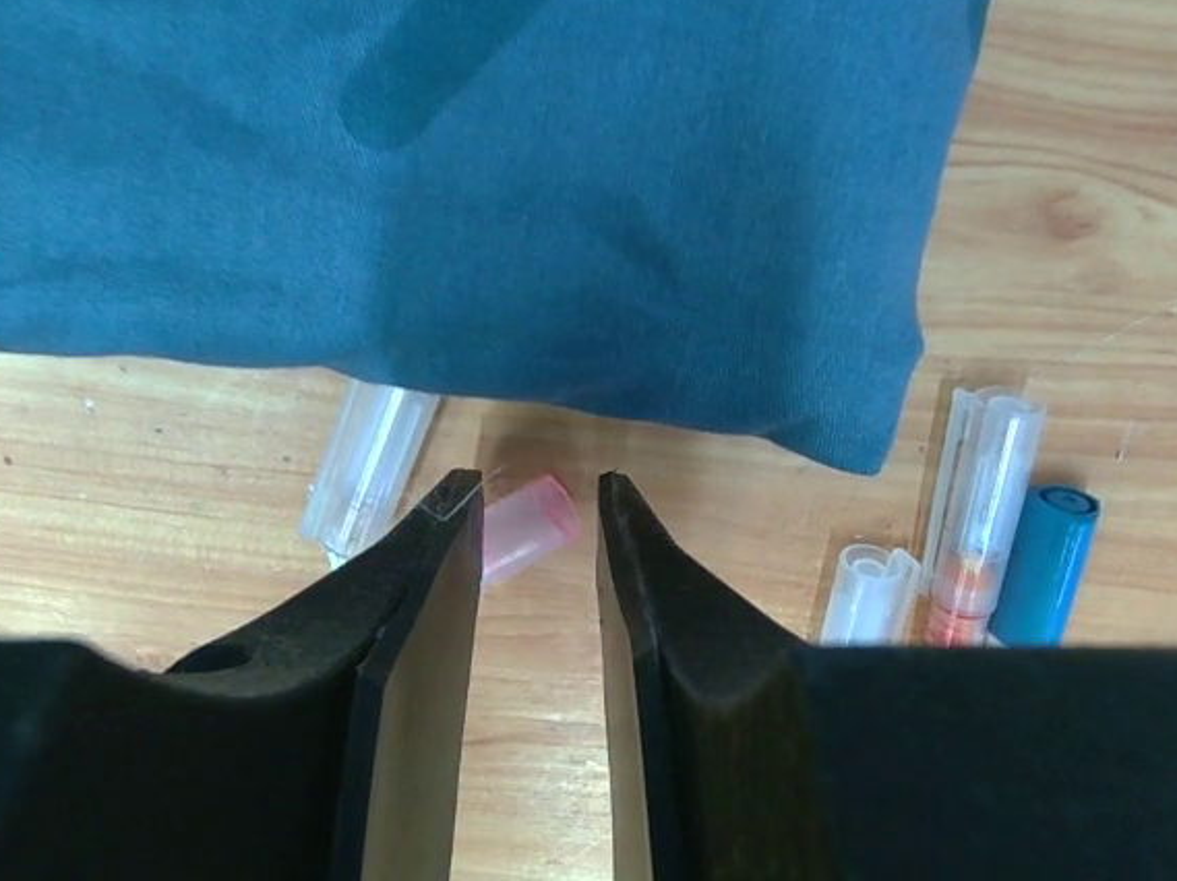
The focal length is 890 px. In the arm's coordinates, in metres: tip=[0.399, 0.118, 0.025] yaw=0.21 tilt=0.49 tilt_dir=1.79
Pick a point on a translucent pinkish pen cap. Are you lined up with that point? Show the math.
Translucent pinkish pen cap: at (530, 518)
Where the gripper would land: (541, 472)
Offset right in the picture ≈ -0.002 m
Offset up in the picture ≈ -0.008 m
Picture right, in the arm's axes = (cos(yaw), sin(yaw)) = (cos(0.21), sin(0.21)) = (0.978, 0.208)
Picture up, in the arm's axes = (-sin(yaw), cos(yaw)) = (-0.208, 0.978)
Move = offset right × picture right + offset up × picture up = -0.002 × (0.978, 0.208) + (-0.008) × (-0.208, 0.978) = (0.000, -0.008) m
New position = tip + move = (0.399, 0.118) + (0.000, -0.008) = (0.399, 0.110) m
Length of the move = √(0.000² + (-0.008)²) = 0.008 m
Lined up (within 0.02 m)? 0.008 < 0.02, so yes
